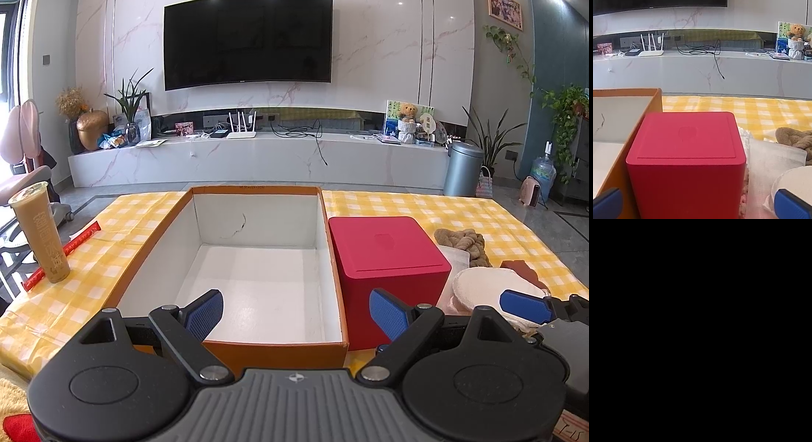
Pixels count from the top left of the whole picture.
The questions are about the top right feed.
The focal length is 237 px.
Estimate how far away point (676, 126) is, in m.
0.271
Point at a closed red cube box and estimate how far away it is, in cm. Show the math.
Position in the image: (687, 171)
Edges: (629, 176), (743, 174)
Span in the image = √((743 - 629)² + (176 - 174)²) = 114 px
Real span ≈ 10.8 cm
Depth = focal length × real span / span in the image = 237 × 10.8 / 114 = 22.5 cm
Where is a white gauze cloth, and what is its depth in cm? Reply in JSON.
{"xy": [772, 161], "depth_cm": 31.0}
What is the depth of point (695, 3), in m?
1.574
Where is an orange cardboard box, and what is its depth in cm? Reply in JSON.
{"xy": [640, 124], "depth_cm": 28.2}
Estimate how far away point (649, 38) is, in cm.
179.5
